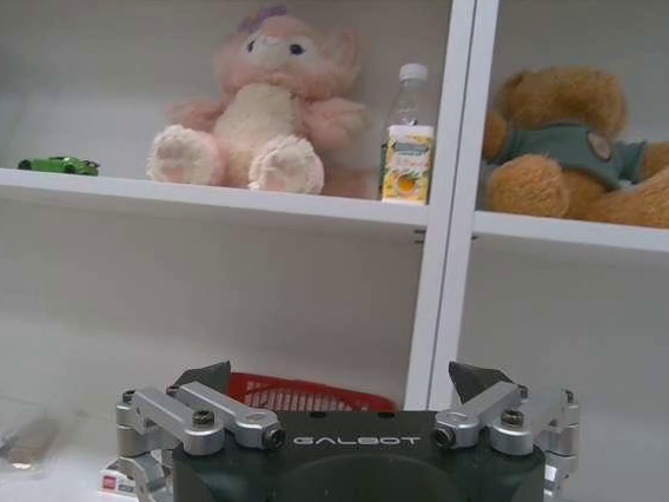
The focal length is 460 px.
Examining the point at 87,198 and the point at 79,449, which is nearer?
the point at 87,198

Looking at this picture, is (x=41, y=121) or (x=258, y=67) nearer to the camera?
(x=258, y=67)

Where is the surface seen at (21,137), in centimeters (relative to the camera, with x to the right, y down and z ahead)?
(-52.4, -19.1, 75.4)

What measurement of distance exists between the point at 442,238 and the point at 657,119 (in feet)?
1.348

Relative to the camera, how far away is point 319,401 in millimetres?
636

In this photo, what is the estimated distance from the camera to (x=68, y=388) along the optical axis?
0.711 meters

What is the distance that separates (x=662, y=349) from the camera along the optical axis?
584 mm

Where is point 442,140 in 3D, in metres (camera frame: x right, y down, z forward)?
(0.094, -0.096, 0.408)

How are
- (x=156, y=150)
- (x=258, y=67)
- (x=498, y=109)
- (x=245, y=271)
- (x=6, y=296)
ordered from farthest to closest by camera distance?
(x=6, y=296), (x=245, y=271), (x=498, y=109), (x=258, y=67), (x=156, y=150)

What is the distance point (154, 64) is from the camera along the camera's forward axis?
2.351ft

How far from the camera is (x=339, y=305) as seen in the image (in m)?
0.650

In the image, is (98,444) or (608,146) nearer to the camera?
(608,146)

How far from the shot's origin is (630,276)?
0.594 meters

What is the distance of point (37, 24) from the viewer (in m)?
0.758

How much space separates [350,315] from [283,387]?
138 millimetres

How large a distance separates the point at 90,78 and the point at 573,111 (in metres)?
0.705

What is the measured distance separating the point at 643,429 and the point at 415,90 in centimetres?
50.9

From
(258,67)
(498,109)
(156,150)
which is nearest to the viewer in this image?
(156,150)

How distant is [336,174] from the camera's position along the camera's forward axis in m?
0.612

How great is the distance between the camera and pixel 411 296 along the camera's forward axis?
0.636 metres

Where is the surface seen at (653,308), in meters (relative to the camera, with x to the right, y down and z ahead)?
(0.402, 0.072, 0.588)

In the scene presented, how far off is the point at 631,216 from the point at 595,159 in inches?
3.43

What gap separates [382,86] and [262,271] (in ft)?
1.030
